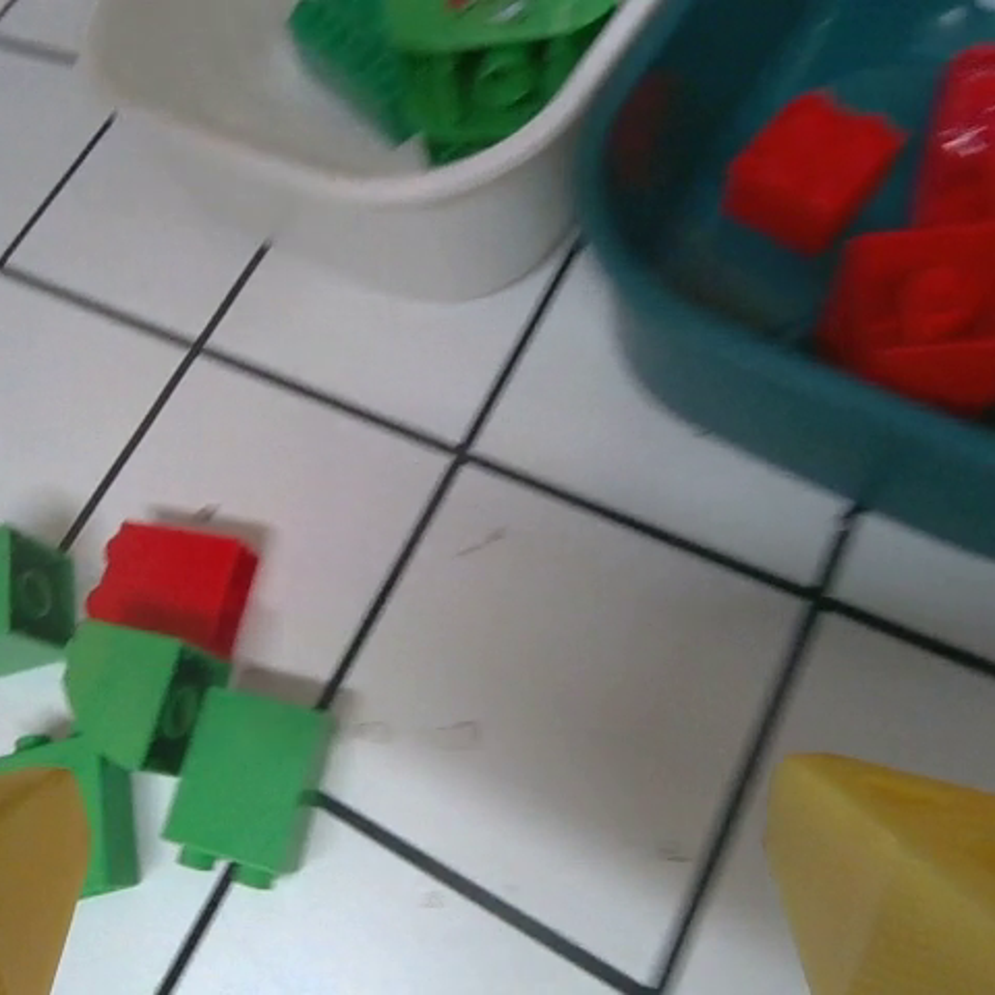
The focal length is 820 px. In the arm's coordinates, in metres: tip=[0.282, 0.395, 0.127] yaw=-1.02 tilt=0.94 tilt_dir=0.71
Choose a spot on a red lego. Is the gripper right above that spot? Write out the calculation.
Red lego: pixel (175, 587)
Where the gripper would land: (520, 858)
Error right in the picture ~ -0.087 m
Error up in the picture ~ 0.069 m
Picture right, in the arm's axes = (cos(yaw), sin(yaw)) = (cos(-1.02), sin(-1.02)) = (0.523, -0.852)
Picture up, in the arm's axes = (-sin(yaw), cos(yaw)) = (0.852, 0.523)
Move = error right * picture right + error up * picture up = -0.087 * (0.523, -0.852) + 0.069 * (0.852, 0.523) = (0.013, 0.110) m
New position = tip + move = (0.282, 0.395) + (0.013, 0.110) = (0.295, 0.505) m
Length of the move = sqrt(0.013**2 + 0.110**2) = 0.111 m
Lined up (within 0.02 m)? 0.111 >= 0.02, so no
